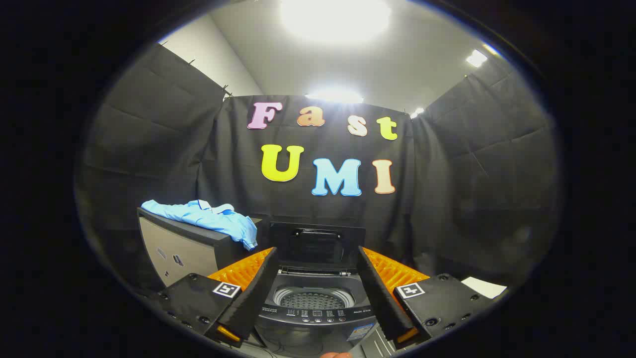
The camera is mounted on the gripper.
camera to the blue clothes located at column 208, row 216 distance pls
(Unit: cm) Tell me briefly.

Looks like 36.7 cm.

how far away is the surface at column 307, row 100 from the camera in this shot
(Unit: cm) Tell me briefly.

I'd say 130.0 cm.

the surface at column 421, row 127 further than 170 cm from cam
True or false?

false

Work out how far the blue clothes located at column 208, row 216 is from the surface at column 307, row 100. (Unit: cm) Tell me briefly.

Just about 138.2 cm.

